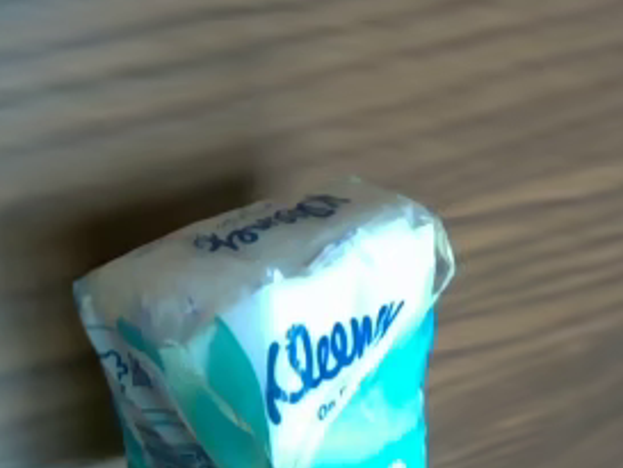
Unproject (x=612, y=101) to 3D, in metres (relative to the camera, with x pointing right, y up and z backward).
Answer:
(0.074, 0.033, -0.193)

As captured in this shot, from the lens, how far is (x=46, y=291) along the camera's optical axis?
0.119 m

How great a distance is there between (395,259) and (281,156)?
0.048 metres

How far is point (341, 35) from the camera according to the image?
141mm

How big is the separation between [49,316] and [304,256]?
54 millimetres

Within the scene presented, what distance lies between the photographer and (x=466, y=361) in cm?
18.9

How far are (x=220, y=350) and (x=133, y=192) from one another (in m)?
0.051

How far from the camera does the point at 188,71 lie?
12.5 centimetres

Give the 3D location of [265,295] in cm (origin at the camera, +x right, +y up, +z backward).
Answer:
(-0.5, -0.7, -8.5)

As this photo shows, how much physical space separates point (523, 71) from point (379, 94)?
4.1cm

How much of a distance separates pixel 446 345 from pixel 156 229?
0.279 ft

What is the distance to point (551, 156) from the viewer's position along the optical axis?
185mm

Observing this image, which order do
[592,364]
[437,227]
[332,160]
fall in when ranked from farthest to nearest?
[592,364], [332,160], [437,227]

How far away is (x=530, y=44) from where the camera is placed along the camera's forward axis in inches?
6.72

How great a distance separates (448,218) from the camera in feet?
0.559

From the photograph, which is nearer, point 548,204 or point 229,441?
point 229,441

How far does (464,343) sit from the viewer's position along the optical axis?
0.186 m

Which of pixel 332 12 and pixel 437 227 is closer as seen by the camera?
pixel 437 227

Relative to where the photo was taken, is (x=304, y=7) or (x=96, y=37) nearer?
(x=96, y=37)

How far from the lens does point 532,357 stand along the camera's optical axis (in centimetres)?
20.5

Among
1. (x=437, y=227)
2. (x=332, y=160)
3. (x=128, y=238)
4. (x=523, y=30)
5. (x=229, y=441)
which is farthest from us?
(x=523, y=30)

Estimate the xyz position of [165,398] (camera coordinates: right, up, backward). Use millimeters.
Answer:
(-18, -20, -87)

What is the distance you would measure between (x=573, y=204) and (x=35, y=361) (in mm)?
139
